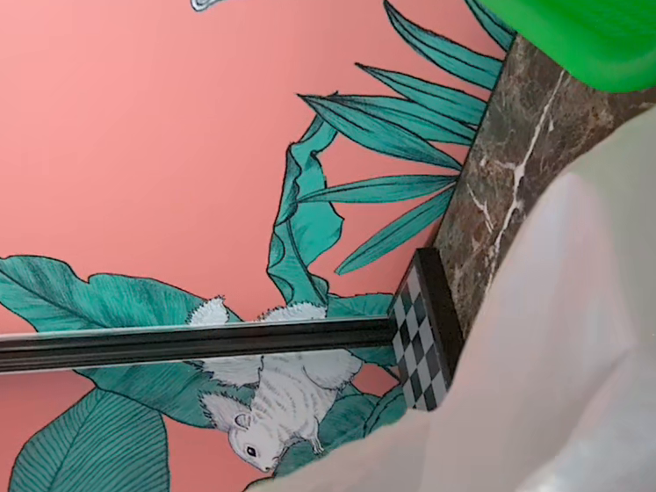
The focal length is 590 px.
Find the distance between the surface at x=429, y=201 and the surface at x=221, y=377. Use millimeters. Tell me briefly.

The surface at x=429, y=201 and the surface at x=221, y=377 are 368 millimeters apart.

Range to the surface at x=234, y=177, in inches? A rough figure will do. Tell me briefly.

In this image, the depth of the surface at x=234, y=177 is roughly 26 inches.

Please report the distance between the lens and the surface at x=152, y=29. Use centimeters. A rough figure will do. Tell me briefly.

From where the picture was taken, the surface at x=152, y=29 is about 53 centimeters away.

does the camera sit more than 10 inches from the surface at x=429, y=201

Yes.

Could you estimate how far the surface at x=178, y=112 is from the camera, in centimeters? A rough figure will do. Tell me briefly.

The surface at x=178, y=112 sits 60 centimeters from the camera.

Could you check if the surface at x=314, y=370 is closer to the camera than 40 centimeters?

No.

